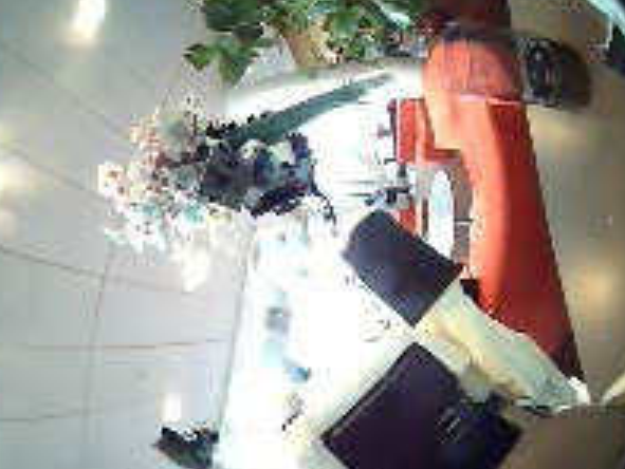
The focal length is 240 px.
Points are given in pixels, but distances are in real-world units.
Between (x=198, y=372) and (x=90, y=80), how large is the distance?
2831 mm

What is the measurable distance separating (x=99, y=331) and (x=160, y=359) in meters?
0.692

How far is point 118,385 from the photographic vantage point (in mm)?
1218

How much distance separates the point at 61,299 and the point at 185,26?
2741 mm

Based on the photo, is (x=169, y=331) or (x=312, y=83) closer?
(x=169, y=331)

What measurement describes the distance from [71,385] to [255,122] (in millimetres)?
1906

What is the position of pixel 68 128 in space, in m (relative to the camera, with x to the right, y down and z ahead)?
(-1.403, -0.667, 0.859)

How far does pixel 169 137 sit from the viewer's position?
32.9cm

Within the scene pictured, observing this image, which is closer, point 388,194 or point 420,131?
point 420,131

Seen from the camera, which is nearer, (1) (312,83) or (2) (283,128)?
(2) (283,128)

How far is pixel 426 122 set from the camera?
2.439 metres

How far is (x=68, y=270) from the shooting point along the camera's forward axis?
93.0 cm

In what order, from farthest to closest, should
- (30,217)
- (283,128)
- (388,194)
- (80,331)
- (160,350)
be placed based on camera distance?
(388,194) → (160,350) → (80,331) → (30,217) → (283,128)

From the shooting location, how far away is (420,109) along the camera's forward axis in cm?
245.6

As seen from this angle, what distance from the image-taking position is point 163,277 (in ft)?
5.616

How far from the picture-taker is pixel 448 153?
2486mm

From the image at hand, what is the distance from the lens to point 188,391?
6.465 feet

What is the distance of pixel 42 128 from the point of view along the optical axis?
698 millimetres

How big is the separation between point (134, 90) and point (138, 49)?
400mm

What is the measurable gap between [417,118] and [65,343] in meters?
3.762

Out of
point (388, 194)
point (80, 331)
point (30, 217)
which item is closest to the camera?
point (30, 217)

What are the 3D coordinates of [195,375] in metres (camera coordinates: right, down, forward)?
(-1.157, 1.517, 2.079)

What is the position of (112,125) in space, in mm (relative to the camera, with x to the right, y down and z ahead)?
(-1316, -779, 1166)
